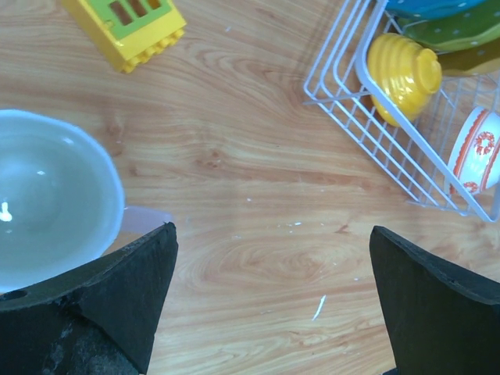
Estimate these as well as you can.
In the frame, the red-and-white patterned bowl seen at (483,164) relative to the yellow bowl seen at (402,64) is on the right.
Toward the yellow bowl seen at (402,64), the red-and-white patterned bowl seen at (483,164) must move in the image in this vertical direction: up.
